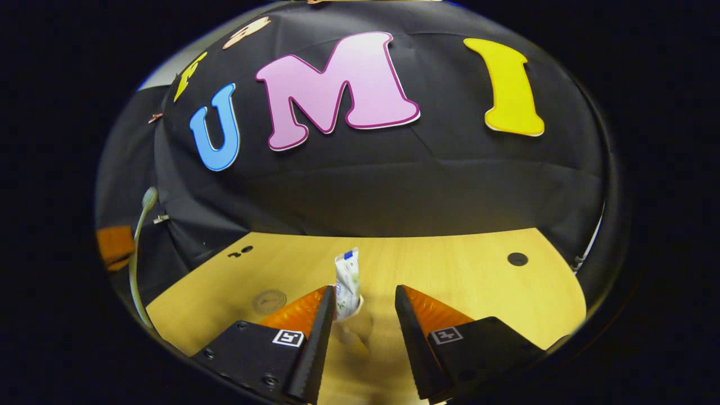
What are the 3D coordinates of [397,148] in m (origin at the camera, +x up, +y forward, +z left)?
(0.136, 0.345, -0.075)

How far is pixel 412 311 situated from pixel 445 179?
1.102ft

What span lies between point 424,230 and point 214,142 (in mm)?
726

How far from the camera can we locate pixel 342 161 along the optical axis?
1.279 ft

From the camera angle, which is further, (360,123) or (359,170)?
(359,170)

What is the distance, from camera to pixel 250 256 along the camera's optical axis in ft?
1.780

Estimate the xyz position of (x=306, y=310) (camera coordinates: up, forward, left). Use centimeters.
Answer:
(-7.9, 9.8, 3.6)

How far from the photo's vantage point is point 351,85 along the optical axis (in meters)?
0.283

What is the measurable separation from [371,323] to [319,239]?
15.30 inches

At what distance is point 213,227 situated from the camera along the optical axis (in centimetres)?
64.5

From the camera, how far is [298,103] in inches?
12.51

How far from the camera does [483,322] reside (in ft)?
0.199

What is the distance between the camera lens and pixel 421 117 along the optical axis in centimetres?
29.7

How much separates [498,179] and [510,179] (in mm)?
35

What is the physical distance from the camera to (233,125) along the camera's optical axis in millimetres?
367

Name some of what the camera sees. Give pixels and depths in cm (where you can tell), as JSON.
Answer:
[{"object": "pale cup", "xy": [354, 332]}, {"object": "toothpaste", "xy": [347, 284], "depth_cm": 18.4}]

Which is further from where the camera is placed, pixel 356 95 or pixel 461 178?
pixel 461 178

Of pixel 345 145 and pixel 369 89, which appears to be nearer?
pixel 369 89
